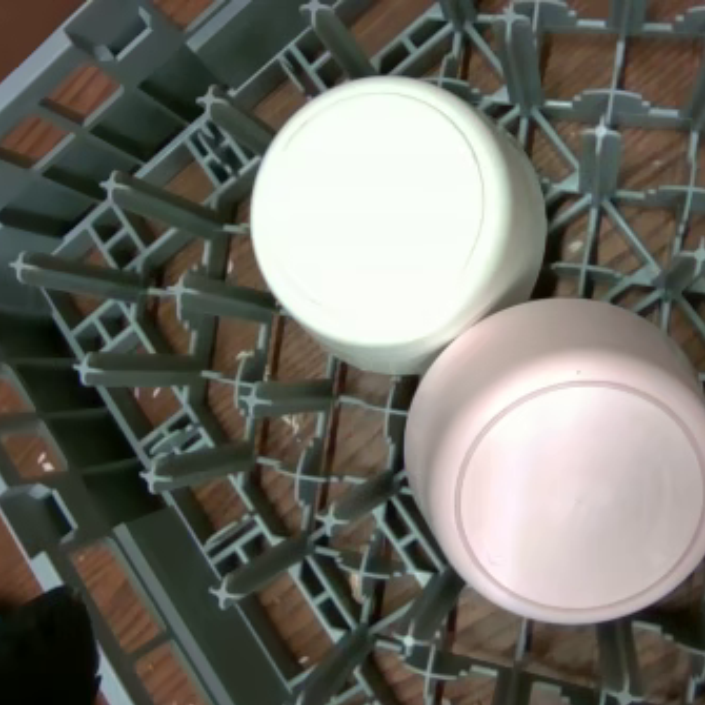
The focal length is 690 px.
Query: From this photo, how wide is the cup located at [565, 459] in meters? Tell me briefly.
Result: Something like 0.098 meters.
Query: Please report the distance between the lens and the cup located at [565, 459]. I need it in meters. Answer in a sentence.
Result: Its depth is about 0.217 meters.
